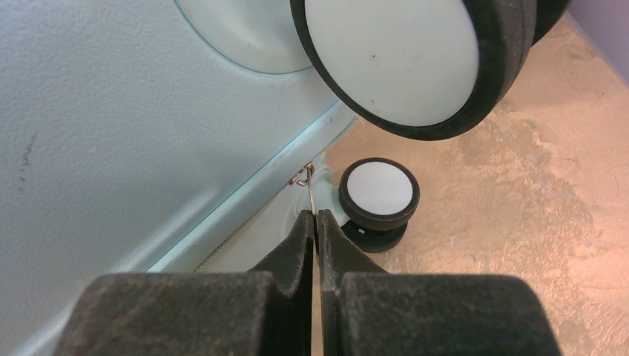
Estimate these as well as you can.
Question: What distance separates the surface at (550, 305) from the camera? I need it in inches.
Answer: 8.6 in

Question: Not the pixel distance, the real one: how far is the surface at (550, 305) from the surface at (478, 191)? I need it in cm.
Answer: 9.5 cm

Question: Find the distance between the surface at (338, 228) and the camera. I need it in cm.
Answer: 11.6 cm

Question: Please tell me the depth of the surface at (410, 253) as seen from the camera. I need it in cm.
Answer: 24.4 cm

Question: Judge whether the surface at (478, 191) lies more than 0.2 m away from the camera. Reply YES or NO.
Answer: YES

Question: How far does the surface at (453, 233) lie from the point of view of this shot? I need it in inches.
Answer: 9.8 in

